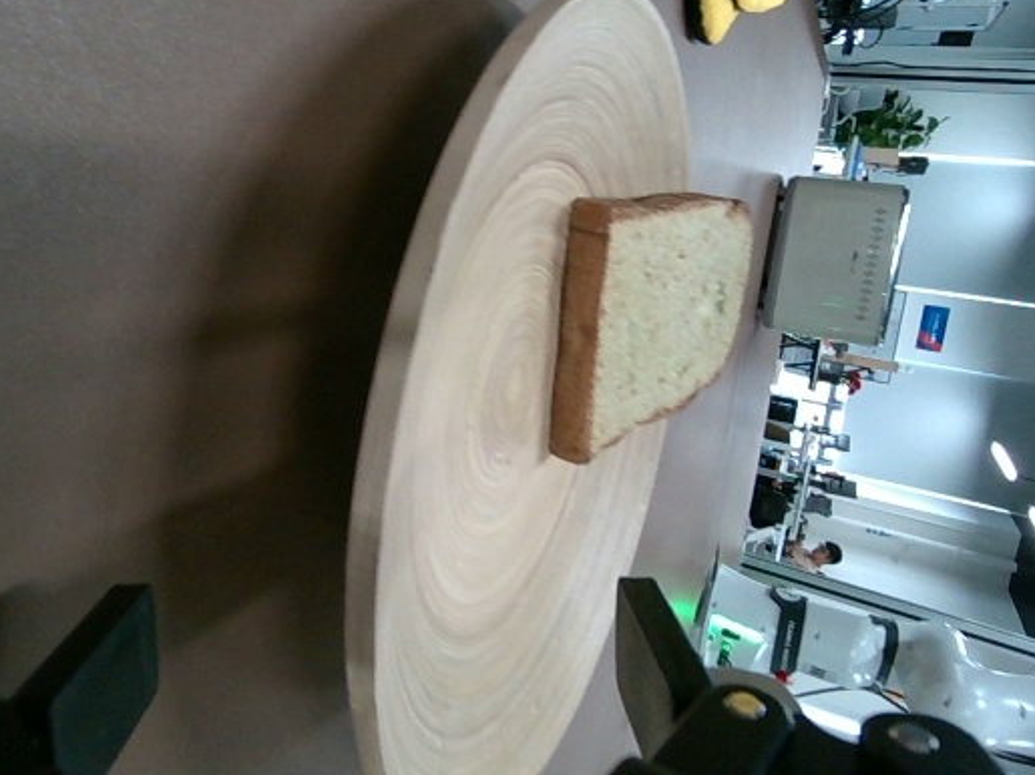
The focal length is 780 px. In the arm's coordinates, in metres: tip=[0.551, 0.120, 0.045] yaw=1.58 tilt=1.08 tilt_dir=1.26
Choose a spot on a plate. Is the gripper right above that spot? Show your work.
Plate: at (473, 496)
Going straight down, the gripper lands at: (365, 586)
Offset right in the picture: about 0.107 m
Offset up in the picture: about -0.053 m (as if seen from straight overhead; perspective puts the point's pixel above the landing spot)
Picture right, in the arm's axes = (cos(yaw), sin(yaw)) = (cos(1.58), sin(1.58)) = (-0.009, 1.000)
Picture up, in the arm's axes = (-sin(yaw), cos(yaw)) = (-1.000, -0.009)
Move = offset right * picture right + offset up * picture up = 0.107 * (-0.009, 1.000) + (-0.053) * (-1.000, -0.009) = (0.052, 0.107) m
New position = tip + move = (0.551, 0.120) + (0.052, 0.107) = (0.603, 0.227) m
Distance to move = sqrt(0.052^2 + 0.107^2) = 0.119 m
Lined up (within 0.02 m)? 0.119 >= 0.02, so no
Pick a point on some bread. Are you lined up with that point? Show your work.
Bread: at (654, 316)
Going straight down, the gripper lands at: (365, 586)
Offset right in the picture: about 0.227 m
Offset up in the picture: about -0.019 m (as if seen from straight overhead; perspective puts the point's pixel above the landing spot)
Picture right, in the arm's axes = (cos(yaw), sin(yaw)) = (cos(1.58), sin(1.58)) = (-0.009, 1.000)
Picture up, in the arm's axes = (-sin(yaw), cos(yaw)) = (-1.000, -0.009)
Move = offset right * picture right + offset up * picture up = 0.227 * (-0.009, 1.000) + (-0.019) * (-1.000, -0.009) = (0.017, 0.227) m
New position = tip + move = (0.551, 0.120) + (0.017, 0.227) = (0.568, 0.347) m
Distance to move = sqrt(0.017^2 + 0.227^2) = 0.228 m
Lined up (within 0.02 m)? 0.228 >= 0.02, so no
